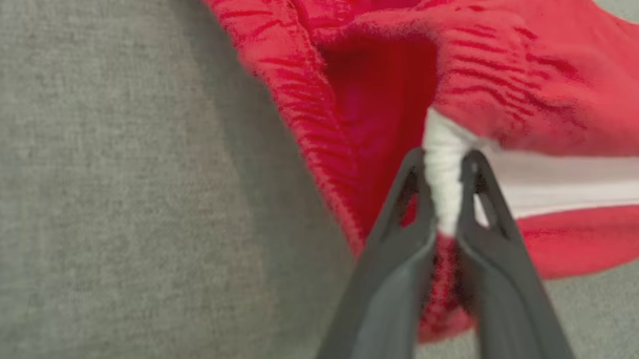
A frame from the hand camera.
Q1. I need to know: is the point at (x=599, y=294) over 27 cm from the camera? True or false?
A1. false

